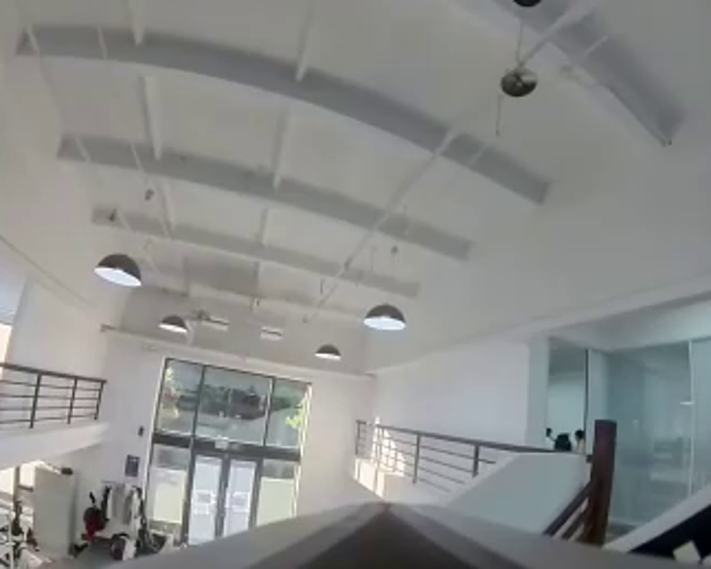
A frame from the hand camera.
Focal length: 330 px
how far the spot at pixel 281,385 from the spot at pixel 360,159
Use meters. No need to be exact. Use a full sentence. The distance separating the spot at pixel 281,385 and the spot at pixel 360,159 is roughly 4.1 m.
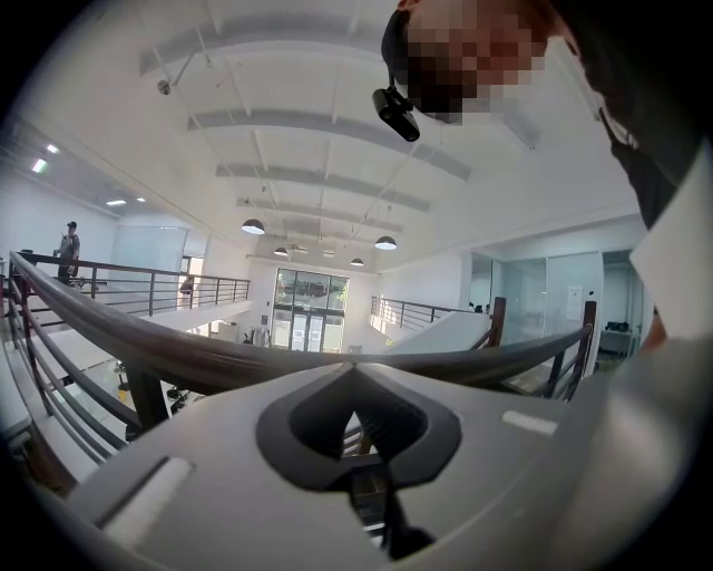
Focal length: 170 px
how far the spot at pixel 406,242 from the spot at pixel 413,203
Use meters. No need to be exact. Use a full sentence. The distance separating the spot at pixel 406,242 and the spot at pixel 413,203 is roughly 1.1 m.
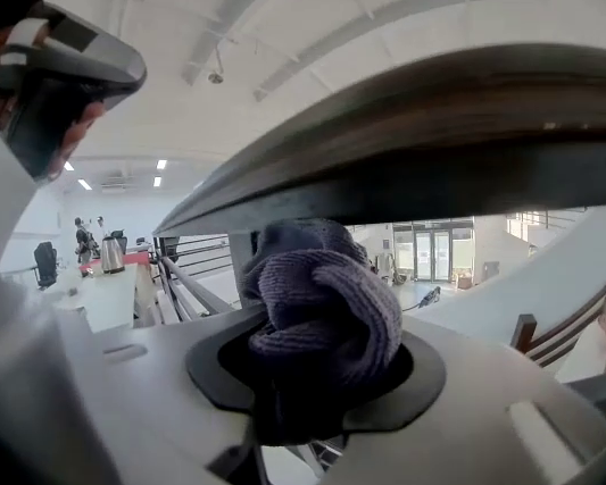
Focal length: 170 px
how far the spot at pixel 315,90 from the spot at pixel 223,113
Use meters. No need to be exact. Use a full sentence. The distance separating the spot at pixel 315,90 and the spot at pixel 223,113 is roughly 1.6 m.
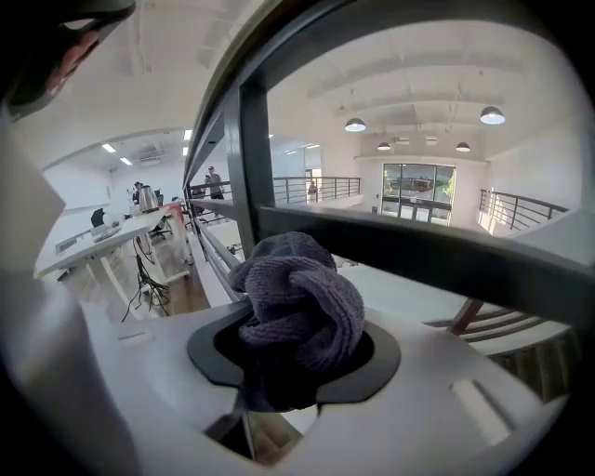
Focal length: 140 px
how far the spot at pixel 353,143 from the spot at pixel 297,136
Use meters. No need to be exact. Use a full sentence. The distance separating the spot at pixel 353,143 and the spot at pixel 297,136 is roughly 2.8 m.
